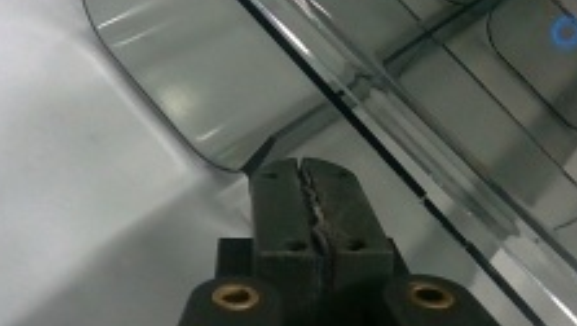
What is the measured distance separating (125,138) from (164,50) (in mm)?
23

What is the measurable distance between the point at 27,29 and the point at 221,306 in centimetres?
9.6

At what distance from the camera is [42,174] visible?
114 mm

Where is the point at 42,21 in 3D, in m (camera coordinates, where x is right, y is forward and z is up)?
(-0.060, 0.133, 0.034)

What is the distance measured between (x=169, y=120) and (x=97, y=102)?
0.057 feet

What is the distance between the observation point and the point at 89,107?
0.127m

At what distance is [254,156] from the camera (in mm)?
132

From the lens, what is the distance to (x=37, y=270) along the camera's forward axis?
0.105 meters

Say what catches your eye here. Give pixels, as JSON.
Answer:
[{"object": "box", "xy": [423, 73]}]

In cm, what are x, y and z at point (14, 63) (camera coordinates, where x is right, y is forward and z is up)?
(-6.3, 12.4, 2.3)

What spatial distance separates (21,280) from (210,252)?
39mm

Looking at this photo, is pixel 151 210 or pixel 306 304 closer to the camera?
pixel 306 304

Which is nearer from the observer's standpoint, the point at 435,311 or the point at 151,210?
the point at 435,311

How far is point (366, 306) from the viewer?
3.05 inches

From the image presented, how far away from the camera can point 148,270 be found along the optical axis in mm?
114

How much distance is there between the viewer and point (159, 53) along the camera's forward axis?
131 mm

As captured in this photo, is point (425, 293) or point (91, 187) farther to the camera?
point (91, 187)

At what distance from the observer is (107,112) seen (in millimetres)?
128
